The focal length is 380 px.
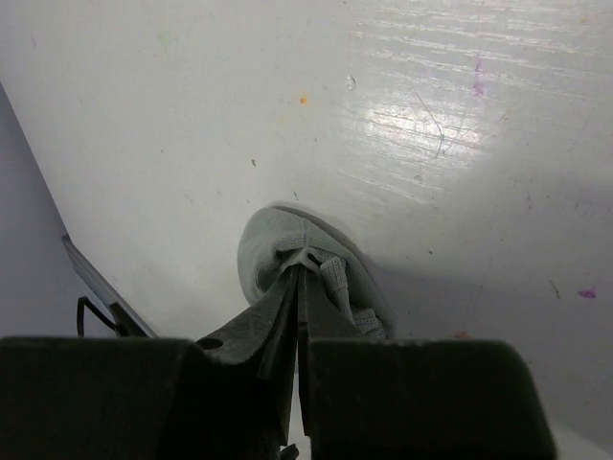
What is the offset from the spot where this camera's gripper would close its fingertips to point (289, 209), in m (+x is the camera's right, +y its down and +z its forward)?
(-0.005, -0.026, 0.007)

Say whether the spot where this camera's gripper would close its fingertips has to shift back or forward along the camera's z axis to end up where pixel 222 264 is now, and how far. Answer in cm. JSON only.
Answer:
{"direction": "forward", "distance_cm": 7.7}

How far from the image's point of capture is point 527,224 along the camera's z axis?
0.092 metres

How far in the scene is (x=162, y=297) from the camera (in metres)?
0.355

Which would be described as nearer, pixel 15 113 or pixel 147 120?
pixel 147 120

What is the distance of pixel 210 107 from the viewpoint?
16.6cm

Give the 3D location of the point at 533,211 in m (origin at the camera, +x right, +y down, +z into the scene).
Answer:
(0.052, -0.004, 0.089)

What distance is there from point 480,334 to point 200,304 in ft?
0.722

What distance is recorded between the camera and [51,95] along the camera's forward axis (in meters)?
0.335

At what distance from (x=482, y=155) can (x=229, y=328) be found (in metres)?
0.073

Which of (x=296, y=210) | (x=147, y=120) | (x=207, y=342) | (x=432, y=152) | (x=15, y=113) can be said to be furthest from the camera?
(x=15, y=113)

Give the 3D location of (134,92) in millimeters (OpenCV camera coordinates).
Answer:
(-102, -77, 213)

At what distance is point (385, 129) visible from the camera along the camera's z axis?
0.108 m

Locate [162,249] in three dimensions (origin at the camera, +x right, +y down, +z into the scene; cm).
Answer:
(-12.0, 1.7, 29.5)

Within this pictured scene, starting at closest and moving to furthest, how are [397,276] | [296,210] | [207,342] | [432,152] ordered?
[207,342] → [432,152] → [397,276] → [296,210]

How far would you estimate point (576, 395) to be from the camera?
101 millimetres

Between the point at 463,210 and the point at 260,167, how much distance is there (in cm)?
8.7

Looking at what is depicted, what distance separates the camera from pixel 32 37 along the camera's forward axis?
0.999ft

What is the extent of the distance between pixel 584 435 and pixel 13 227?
71.8 cm

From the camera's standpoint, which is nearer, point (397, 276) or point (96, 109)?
point (397, 276)

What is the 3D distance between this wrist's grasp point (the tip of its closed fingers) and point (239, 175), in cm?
5.6

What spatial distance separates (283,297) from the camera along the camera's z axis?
0.107 m

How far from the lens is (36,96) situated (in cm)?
37.3

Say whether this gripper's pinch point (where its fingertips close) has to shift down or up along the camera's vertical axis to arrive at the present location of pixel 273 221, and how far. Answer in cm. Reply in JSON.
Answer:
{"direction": "up", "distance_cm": 2.1}

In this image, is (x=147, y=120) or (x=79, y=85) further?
(x=79, y=85)

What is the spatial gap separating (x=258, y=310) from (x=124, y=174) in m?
0.234

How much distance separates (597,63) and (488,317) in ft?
0.230
